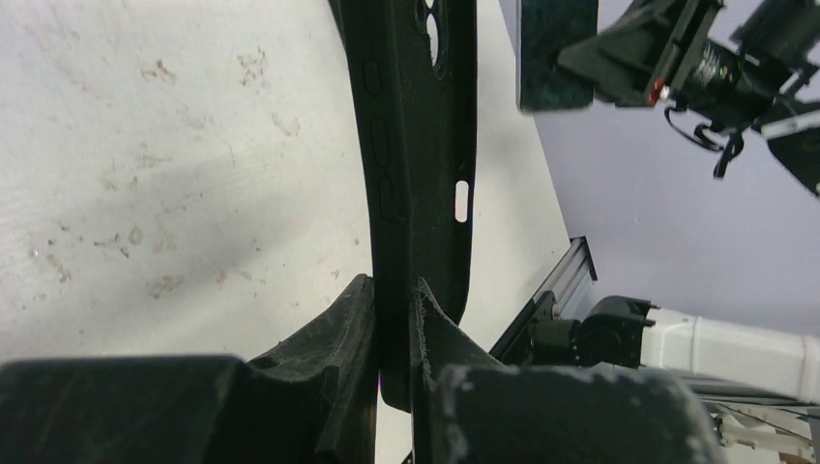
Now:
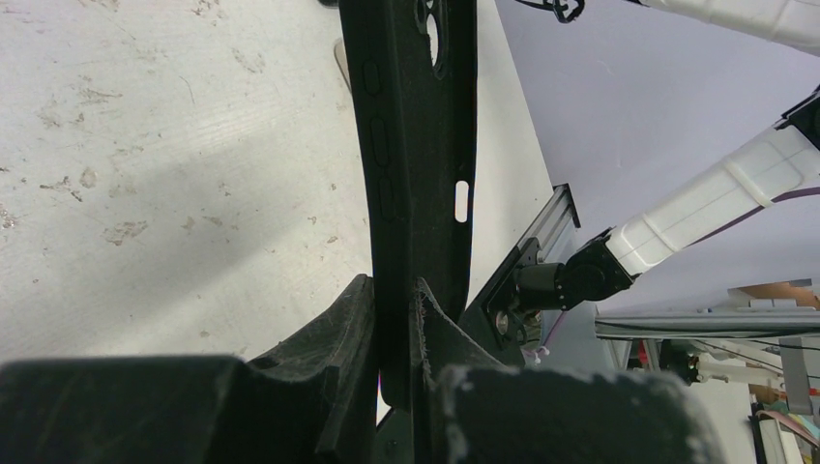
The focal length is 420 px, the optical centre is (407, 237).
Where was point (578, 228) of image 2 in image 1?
[595, 281]
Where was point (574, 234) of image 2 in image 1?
[591, 287]
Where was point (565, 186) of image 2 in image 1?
[582, 238]
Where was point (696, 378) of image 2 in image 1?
[721, 442]
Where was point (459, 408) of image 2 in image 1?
on the gripper
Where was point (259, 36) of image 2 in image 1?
[297, 102]
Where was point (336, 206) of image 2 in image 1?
[359, 261]
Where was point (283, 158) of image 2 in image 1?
[312, 215]
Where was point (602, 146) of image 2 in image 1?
[620, 202]
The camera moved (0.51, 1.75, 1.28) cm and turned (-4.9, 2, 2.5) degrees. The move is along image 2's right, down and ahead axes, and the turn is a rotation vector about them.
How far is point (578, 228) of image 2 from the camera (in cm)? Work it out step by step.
Same point in image 1: (595, 281)
Lens distortion: small
Without the rotation = (595, 281) rotated by (4.9, -2, -2.5) degrees = (578, 237)
Shift in y = 237 - 228 = 9 px, too small to triangulate
Estimated depth ≈ 80.8 cm
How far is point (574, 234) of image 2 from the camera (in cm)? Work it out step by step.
Same point in image 1: (591, 287)
Lens distortion: small
Without the rotation = (591, 287) rotated by (4.9, -2, -2.5) degrees = (574, 243)
Shift in y = 243 - 234 = 9 px, too small to triangulate
Estimated depth ≈ 80.0 cm
